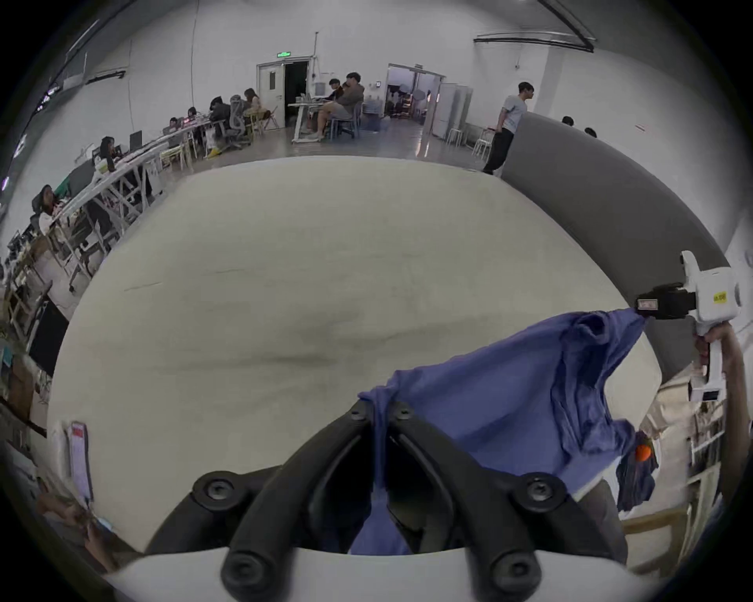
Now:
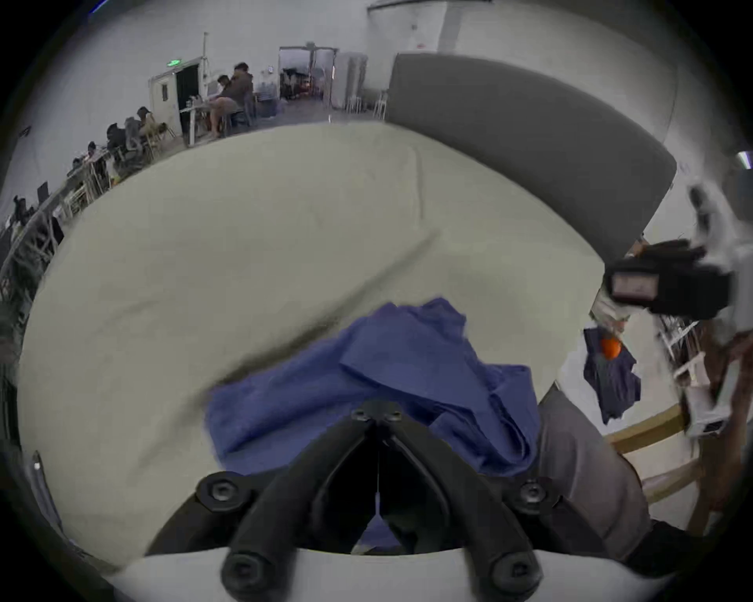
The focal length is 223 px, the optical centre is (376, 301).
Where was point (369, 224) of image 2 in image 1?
[518, 332]
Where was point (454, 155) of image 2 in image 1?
[565, 243]
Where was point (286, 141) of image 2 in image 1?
[422, 188]
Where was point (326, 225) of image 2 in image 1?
[489, 326]
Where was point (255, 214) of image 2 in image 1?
[425, 291]
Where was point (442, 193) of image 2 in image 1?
[562, 300]
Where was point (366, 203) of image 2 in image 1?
[513, 305]
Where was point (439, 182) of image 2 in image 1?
[559, 283]
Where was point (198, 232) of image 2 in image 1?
[367, 290]
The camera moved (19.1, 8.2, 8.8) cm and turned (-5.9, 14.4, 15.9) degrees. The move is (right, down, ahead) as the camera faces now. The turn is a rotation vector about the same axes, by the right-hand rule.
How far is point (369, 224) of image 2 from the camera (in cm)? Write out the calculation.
In image 1: (518, 332)
Lens distortion: too large to triangulate
Estimated depth ≈ 35.7 cm
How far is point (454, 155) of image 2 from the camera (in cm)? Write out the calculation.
In image 1: (565, 243)
Lens distortion: too large to triangulate
Estimated depth ≈ 76.8 cm
